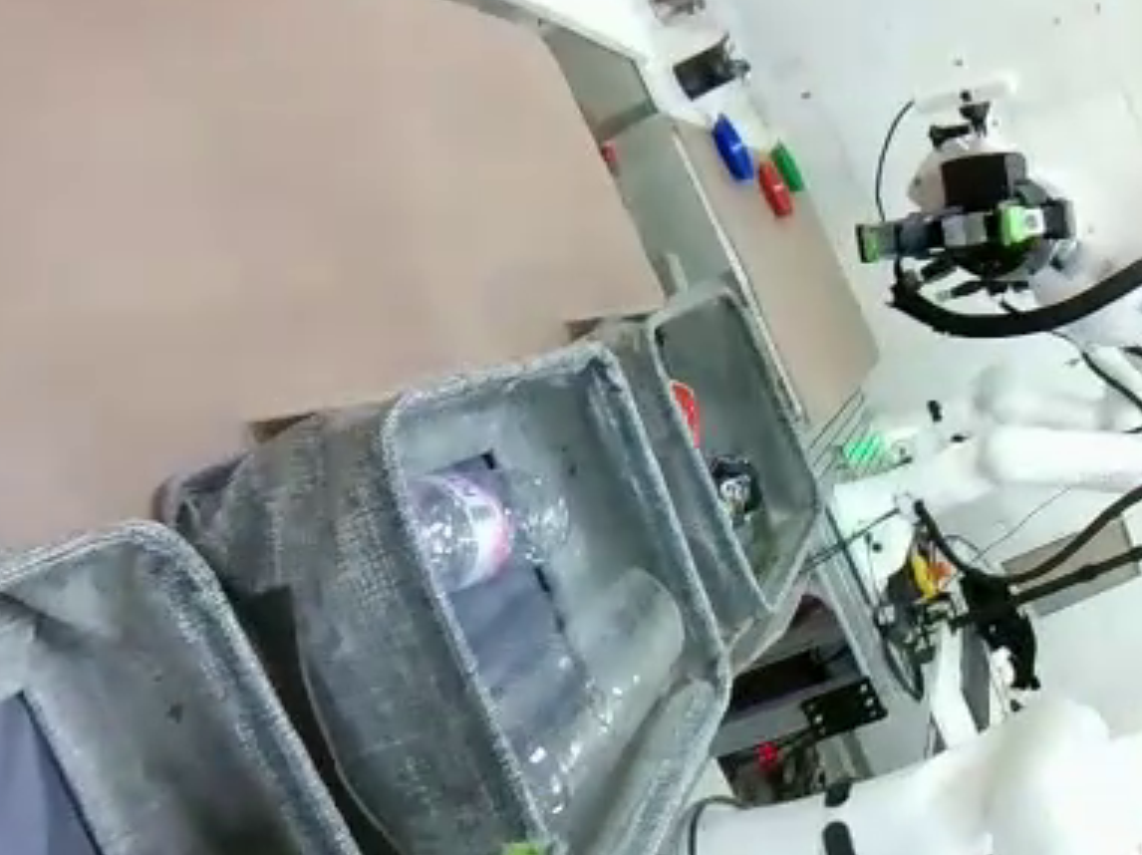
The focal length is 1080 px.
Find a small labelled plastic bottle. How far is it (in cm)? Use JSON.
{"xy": [479, 521], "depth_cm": 58.9}
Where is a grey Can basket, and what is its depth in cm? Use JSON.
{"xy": [300, 521], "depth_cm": 36.3}
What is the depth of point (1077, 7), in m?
2.685
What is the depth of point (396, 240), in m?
0.619
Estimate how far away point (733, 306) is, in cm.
93.2
